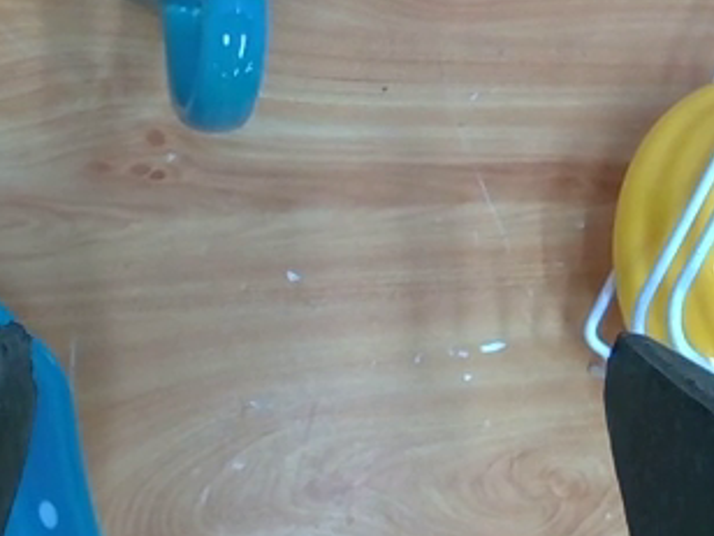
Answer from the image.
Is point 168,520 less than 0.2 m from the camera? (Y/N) N
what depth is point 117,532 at ~0.278 m
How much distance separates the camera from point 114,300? ~0.286 m
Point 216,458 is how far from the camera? ~0.291 m
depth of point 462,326 ~0.323 m
